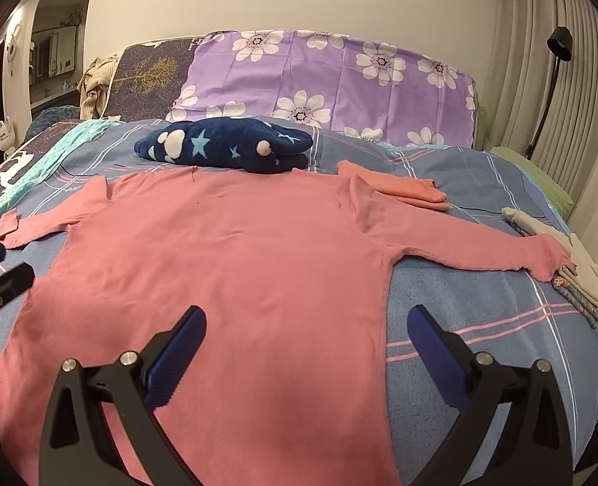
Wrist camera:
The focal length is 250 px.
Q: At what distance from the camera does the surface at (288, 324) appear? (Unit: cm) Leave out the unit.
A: 19.4
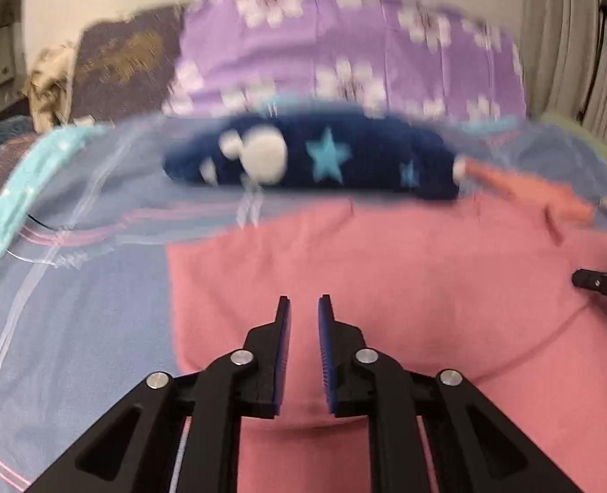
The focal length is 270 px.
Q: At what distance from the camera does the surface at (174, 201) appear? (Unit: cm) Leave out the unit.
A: 30.8
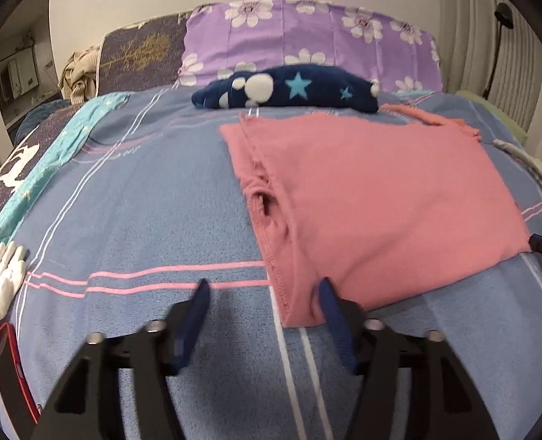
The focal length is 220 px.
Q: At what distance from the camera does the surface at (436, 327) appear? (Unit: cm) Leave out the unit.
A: 10.2
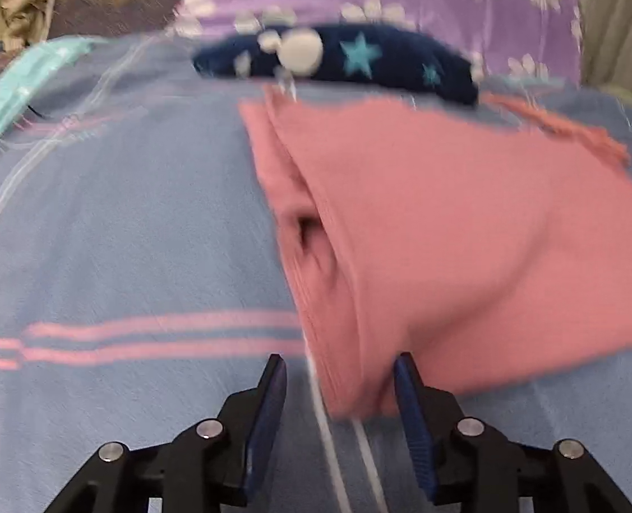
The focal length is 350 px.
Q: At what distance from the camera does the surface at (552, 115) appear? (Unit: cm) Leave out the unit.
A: 41.3
